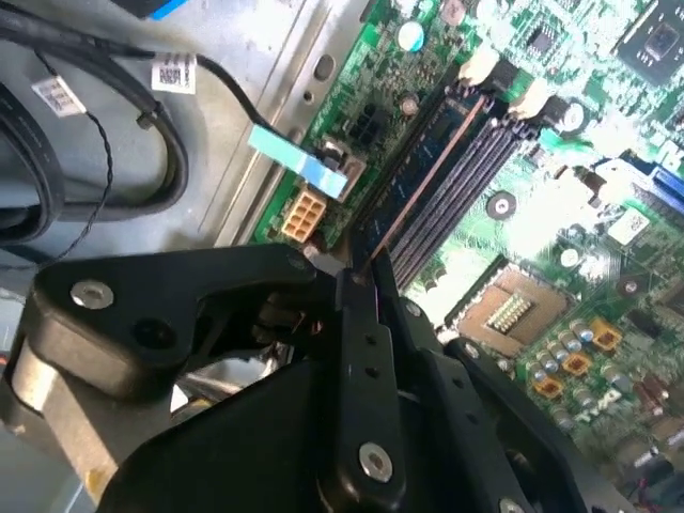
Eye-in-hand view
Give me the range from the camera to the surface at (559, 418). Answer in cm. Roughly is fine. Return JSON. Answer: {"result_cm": 23}
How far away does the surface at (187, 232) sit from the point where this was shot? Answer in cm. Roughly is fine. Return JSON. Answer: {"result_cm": 19}
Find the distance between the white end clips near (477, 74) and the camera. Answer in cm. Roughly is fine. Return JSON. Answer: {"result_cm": 13}
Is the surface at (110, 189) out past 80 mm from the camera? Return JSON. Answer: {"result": true}
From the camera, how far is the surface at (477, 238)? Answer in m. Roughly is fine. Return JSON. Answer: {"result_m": 0.18}
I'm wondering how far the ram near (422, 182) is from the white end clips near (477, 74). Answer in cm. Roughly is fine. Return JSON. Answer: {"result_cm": 4}
